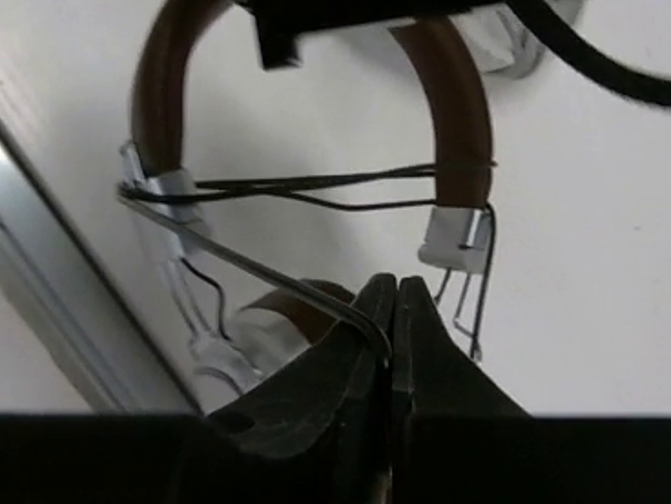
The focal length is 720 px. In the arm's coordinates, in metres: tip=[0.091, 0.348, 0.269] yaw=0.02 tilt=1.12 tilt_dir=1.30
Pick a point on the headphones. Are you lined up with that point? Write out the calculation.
Headphones: at (276, 327)
Where the gripper would land, going straight down: (155, 306)
Error right in the picture ≈ 0.014 m
Error up in the picture ≈ -0.009 m
Picture right, in the arm's axes = (cos(yaw), sin(yaw)) = (cos(0.02), sin(0.02)) = (1.000, 0.020)
Picture up, in the arm's axes = (-sin(yaw), cos(yaw)) = (-0.020, 1.000)
Move = error right × picture right + error up × picture up = 0.014 × (1.000, 0.020) + (-0.009) × (-0.020, 1.000) = (0.014, -0.009) m
Target = tip + move = (0.091, 0.348) + (0.014, -0.009) = (0.105, 0.339) m
Length of the move = √(0.014² + (-0.009)²) = 0.017 m
Lined up (within 0.02 m)? 0.017 < 0.02, so yes
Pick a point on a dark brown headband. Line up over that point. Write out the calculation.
Dark brown headband: at (434, 48)
Where the gripper would land, going straight down: (155, 306)
Error right in the picture ≈ 0.066 m
Error up in the picture ≈ 0.098 m
Picture right, in the arm's axes = (cos(yaw), sin(yaw)) = (cos(0.02), sin(0.02)) = (1.000, 0.020)
Picture up, in the arm's axes = (-sin(yaw), cos(yaw)) = (-0.020, 1.000)
Move = error right × picture right + error up × picture up = 0.066 × (1.000, 0.020) + 0.098 × (-0.020, 1.000) = (0.064, 0.099) m
Target = tip + move = (0.091, 0.348) + (0.064, 0.099) = (0.155, 0.447) m
Length of the move = √(0.064² + 0.099²) = 0.118 m
Lined up already (within 0.02 m)? 0.118 ≥ 0.02, so no
